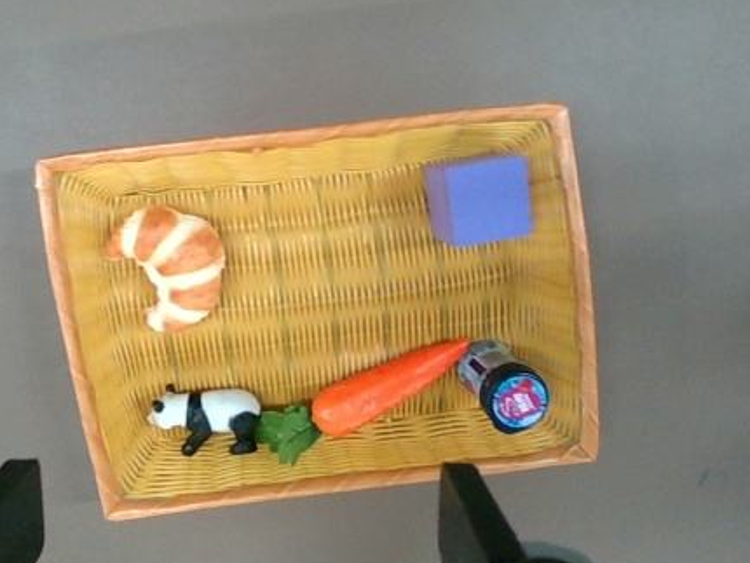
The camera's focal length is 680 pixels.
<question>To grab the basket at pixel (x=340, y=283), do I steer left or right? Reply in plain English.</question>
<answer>In the photo, the basket is found to the right of the gripper.</answer>
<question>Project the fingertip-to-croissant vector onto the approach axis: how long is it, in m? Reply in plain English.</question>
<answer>Along the tool axis, the croissant sits beyond the tool tip by 0.352 meters.</answer>
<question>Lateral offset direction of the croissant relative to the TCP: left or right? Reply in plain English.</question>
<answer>Relative to my fingers, the croissant is on my left.</answer>
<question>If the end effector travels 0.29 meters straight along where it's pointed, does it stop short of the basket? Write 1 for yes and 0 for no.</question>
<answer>1</answer>
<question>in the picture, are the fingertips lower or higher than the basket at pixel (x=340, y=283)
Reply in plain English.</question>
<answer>The fingertips are lower in the picture.</answer>
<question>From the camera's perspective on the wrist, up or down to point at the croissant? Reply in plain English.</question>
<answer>In image space, the end effector points at the croissant after moving up.</answer>
